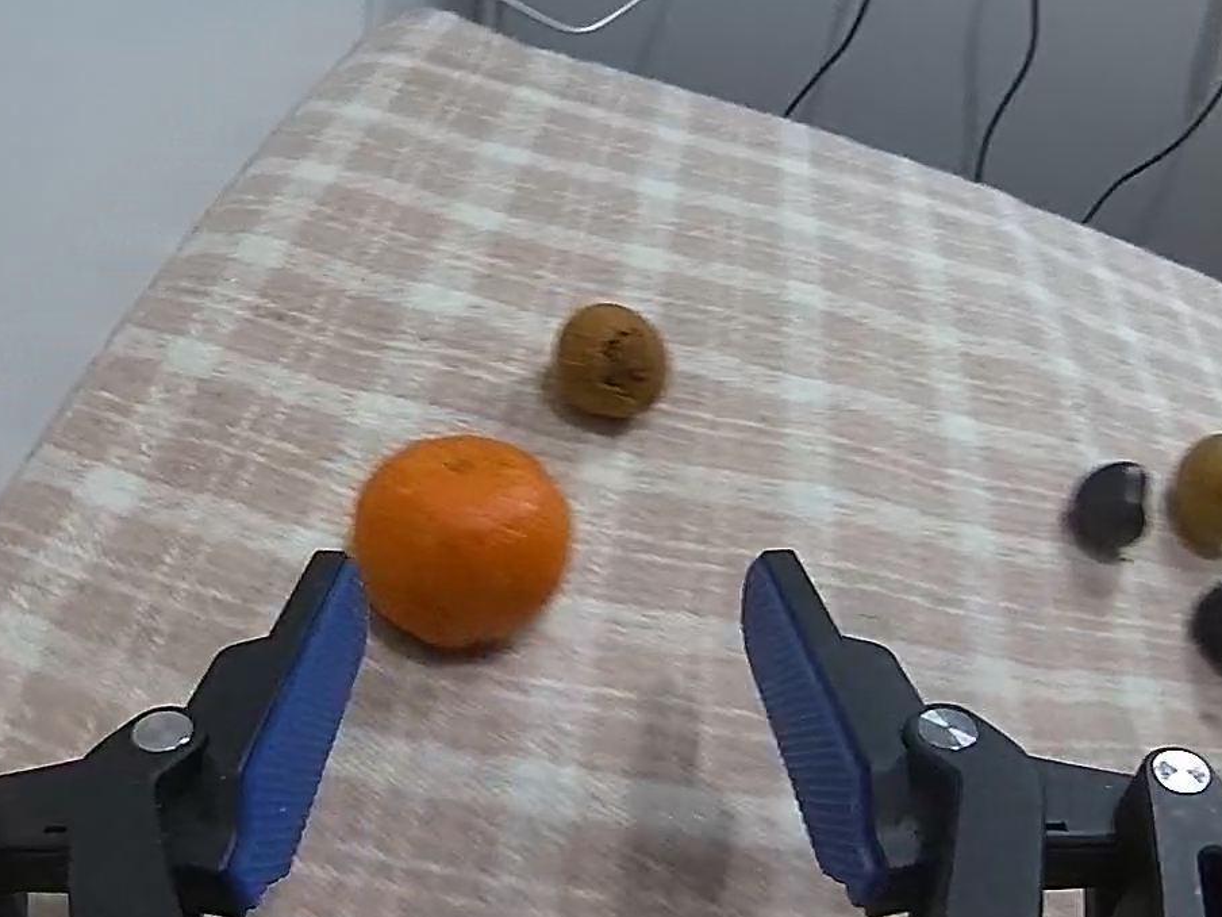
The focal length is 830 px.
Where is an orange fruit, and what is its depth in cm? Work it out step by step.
Position in the image: (462, 526)
Opposite edges: (349, 541), (568, 541)
Size in the image = 568 - 349 = 219 px
Physical size ~ 3.8 cm
Depth = focal length * physical size / size in the image = 830 * 3.8 / 219 = 14.4 cm
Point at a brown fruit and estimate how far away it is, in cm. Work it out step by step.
Position in the image: (613, 361)
Opposite edges: (603, 417), (619, 305)
Size in the image = sqrt((619 - 603)**2 + (417 - 305)**2) = 113 px
Physical size ~ 2.6 cm
Depth = focal length * physical size / size in the image = 830 * 2.6 / 113 = 19.1 cm
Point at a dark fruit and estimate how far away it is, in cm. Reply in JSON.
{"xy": [1109, 514], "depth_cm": 18.4}
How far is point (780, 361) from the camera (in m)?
0.22
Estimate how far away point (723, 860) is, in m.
0.12
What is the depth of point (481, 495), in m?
0.14
